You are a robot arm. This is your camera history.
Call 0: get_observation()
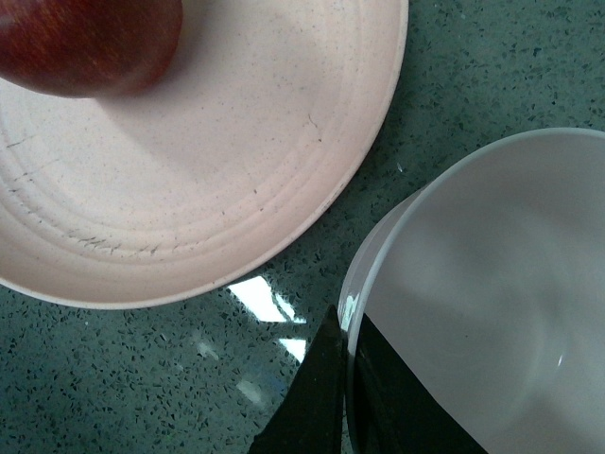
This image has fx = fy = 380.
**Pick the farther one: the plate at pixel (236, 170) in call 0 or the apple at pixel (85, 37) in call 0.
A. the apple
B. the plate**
B. the plate

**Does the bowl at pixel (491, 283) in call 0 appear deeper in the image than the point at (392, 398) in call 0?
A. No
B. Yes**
B. Yes

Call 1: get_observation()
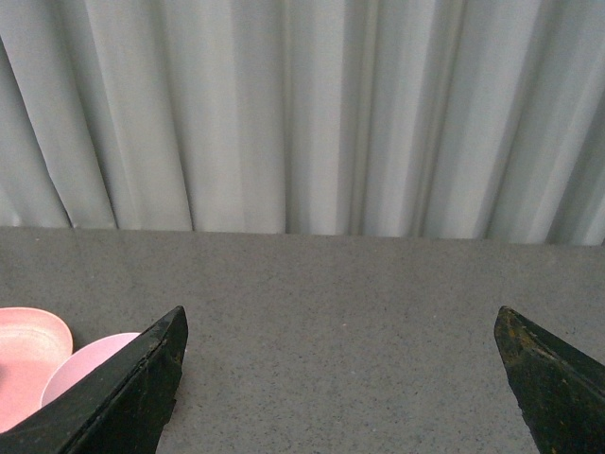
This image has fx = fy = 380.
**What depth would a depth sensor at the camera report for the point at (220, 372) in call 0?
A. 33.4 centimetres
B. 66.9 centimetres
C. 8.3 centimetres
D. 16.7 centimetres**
D. 16.7 centimetres

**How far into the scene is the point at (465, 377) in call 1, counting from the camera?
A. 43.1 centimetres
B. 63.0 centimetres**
A. 43.1 centimetres

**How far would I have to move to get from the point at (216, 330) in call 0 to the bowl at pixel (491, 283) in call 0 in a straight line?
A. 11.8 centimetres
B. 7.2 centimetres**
A. 11.8 centimetres

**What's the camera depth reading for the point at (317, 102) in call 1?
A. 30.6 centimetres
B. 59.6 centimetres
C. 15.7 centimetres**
B. 59.6 centimetres

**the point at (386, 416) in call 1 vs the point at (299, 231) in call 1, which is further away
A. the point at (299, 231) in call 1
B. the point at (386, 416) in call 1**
A. the point at (299, 231) in call 1

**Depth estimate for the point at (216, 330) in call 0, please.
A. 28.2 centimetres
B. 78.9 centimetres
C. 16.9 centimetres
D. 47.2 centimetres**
C. 16.9 centimetres

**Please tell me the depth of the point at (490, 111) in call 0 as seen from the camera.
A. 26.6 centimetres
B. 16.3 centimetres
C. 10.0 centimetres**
B. 16.3 centimetres

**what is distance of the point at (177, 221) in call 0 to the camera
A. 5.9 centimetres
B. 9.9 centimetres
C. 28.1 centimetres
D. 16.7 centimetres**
D. 16.7 centimetres

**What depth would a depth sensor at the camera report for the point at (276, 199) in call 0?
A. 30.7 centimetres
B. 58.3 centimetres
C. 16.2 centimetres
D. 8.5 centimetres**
C. 16.2 centimetres

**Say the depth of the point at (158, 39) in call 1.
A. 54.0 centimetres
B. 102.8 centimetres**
A. 54.0 centimetres

